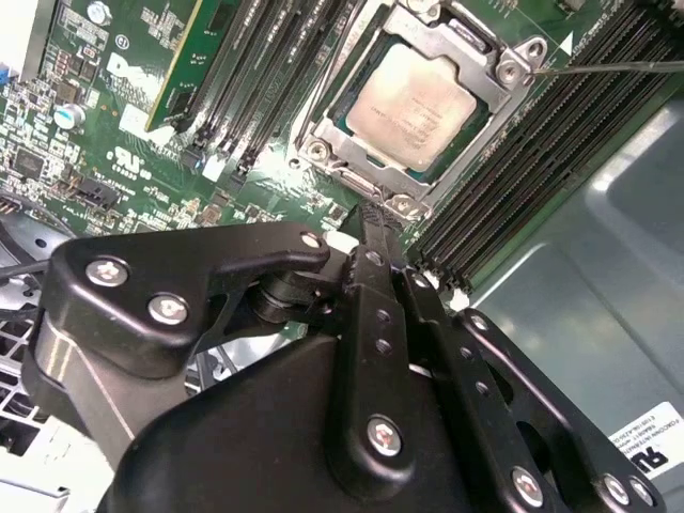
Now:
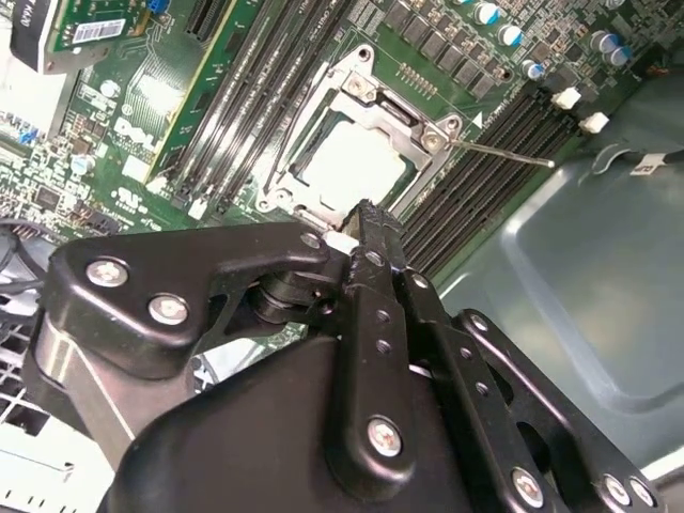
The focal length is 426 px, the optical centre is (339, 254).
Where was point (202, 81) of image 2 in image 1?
out of view
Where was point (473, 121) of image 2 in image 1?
[561, 45]
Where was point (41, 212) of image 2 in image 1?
[21, 181]
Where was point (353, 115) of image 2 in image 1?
[412, 39]
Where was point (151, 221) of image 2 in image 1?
[156, 190]
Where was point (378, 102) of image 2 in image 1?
[445, 20]
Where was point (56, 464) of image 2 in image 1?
[48, 489]
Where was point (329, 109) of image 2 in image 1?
[382, 31]
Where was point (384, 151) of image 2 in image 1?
[450, 87]
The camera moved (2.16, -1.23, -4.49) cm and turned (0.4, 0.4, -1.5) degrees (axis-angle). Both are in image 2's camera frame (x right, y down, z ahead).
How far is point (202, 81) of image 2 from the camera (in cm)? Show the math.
In image 1: out of view, so can't triangulate
Depth ≈ 17.8 cm
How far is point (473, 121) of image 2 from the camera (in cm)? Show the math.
In image 1: (561, 45)
Lens distortion: small
With the camera's turn undone = (561, 45) rotated by (-0.4, -0.4, 1.5) degrees = (562, 55)
Parallax in x = 562 - 473 = 89 px
Pixels from centre = 562 - 339 = 223 px
Depth = (focal length * move right - pixels from centre * move ahead) / parallax = (426 * 2.16 - 223 * (-4.49)) / 89 = (920.16 - (-1001.27)) / 89 = 1921.43 / 89 = 21.6 cm
